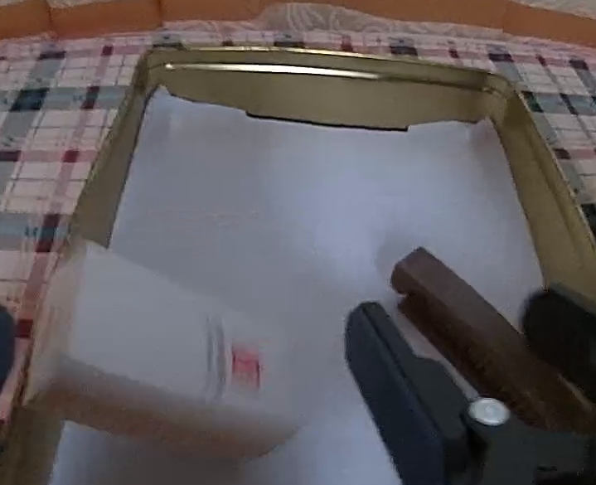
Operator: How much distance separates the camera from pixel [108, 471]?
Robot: 5.9 inches
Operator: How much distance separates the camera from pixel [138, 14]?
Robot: 12.7 inches
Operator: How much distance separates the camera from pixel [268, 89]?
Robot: 9.7 inches
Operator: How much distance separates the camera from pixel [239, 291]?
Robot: 8.0 inches
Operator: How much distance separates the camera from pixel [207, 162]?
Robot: 9.3 inches
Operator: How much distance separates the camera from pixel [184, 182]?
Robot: 8.9 inches
